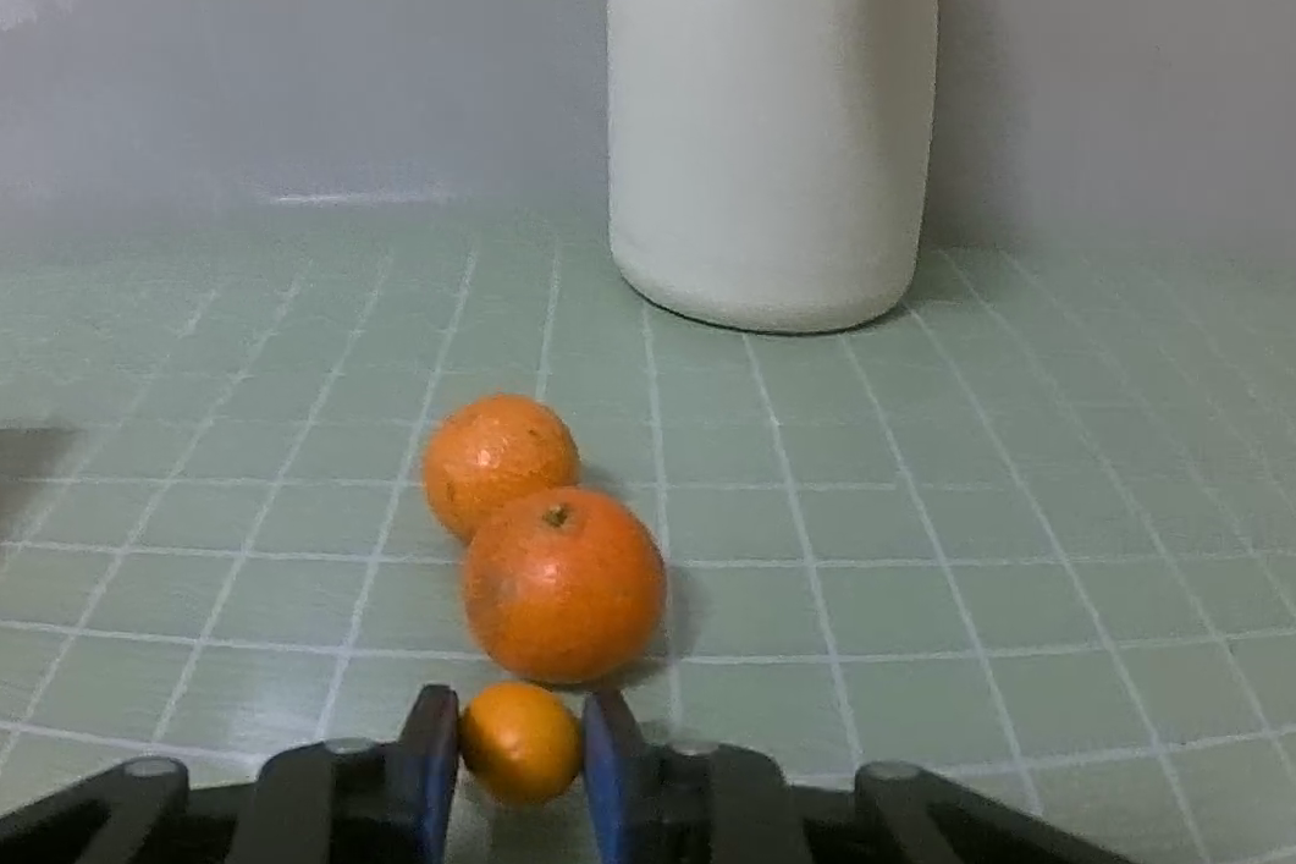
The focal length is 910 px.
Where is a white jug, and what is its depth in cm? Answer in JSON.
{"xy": [770, 66], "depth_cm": 26.7}
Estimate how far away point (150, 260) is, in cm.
42.8
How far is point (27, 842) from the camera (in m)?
0.074
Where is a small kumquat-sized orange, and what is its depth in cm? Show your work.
Location: (520, 757)
Opposite edges: (511, 681), (533, 805)
Size in pixels = sqrt((533 - 511)^2 + (805 - 681)^2) = 126 px
Real size: about 1.9 cm
Distance from the camera = focal length * real size / size in pixels = 910 * 1.9 / 126 = 13.7 cm
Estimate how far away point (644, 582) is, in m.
0.177
